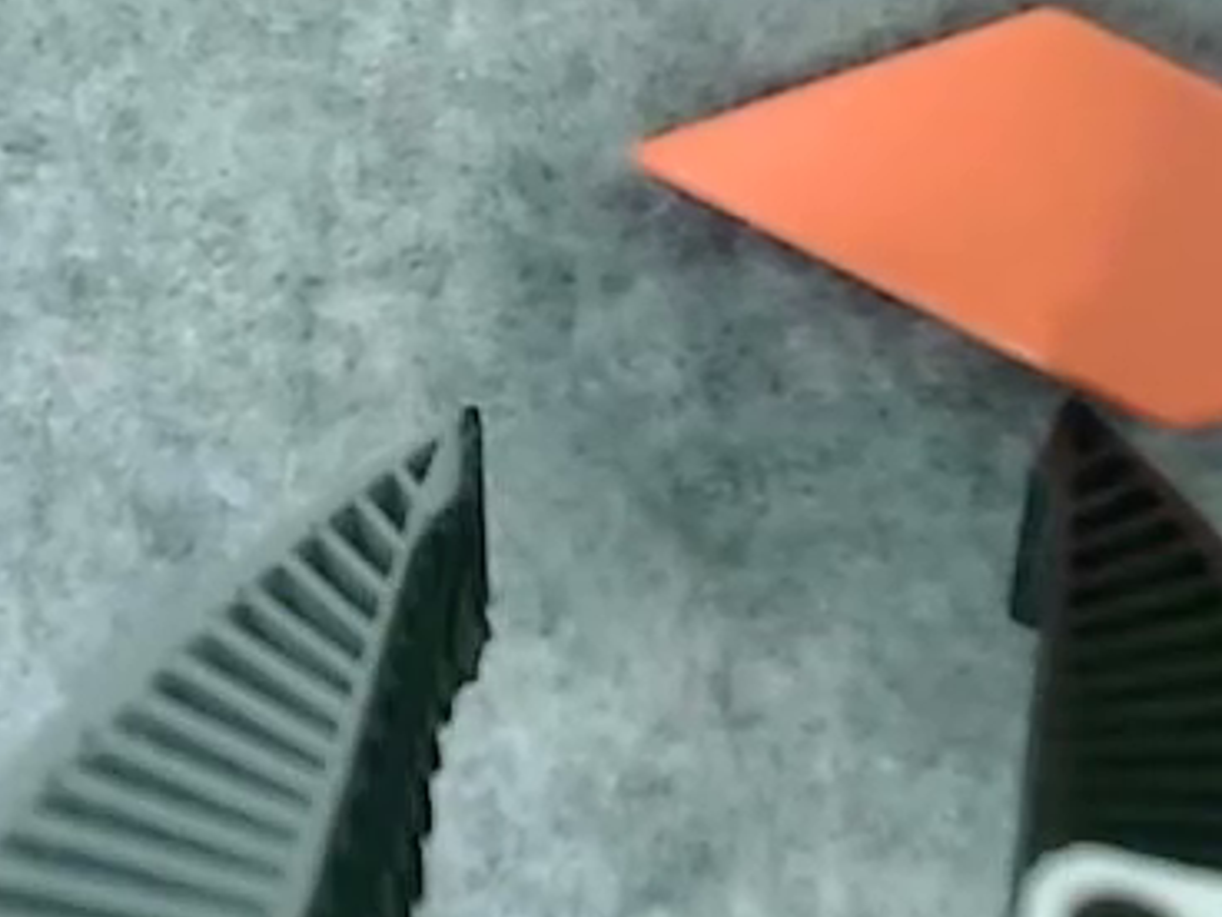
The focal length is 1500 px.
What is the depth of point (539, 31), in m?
0.127
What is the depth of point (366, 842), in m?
0.090
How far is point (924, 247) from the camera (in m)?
0.119
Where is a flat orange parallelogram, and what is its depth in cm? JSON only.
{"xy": [1127, 220], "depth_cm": 11.6}
